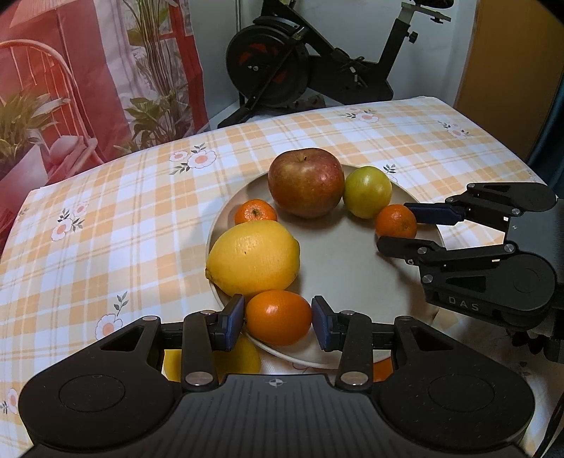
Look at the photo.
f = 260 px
**What is the larger object in real life, the green fruit at pixel x=367, y=194 or the brown fruit at pixel x=306, y=180?**
brown fruit

**Is the green fruit at pixel x=367, y=194 located up or down from the plate at pixel x=343, y=267, as seen in the picture?**
up

**From the brown fruit at pixel x=306, y=180, in which camera directions and by how much does the plate at pixel x=343, y=267 lie? Left/right, up/down, forward/back please. Give it in centimeters.**
right: 3.2, then down: 7.0, then forward: 0.8

**Moving the green fruit at pixel x=367, y=194 horizontally to reach the orange fruit at pixel x=279, y=317: right or left?**
left

**To be at the orange fruit at pixel x=279, y=317, must the plate at pixel x=343, y=267 go farther from the camera or closer to it?**
closer

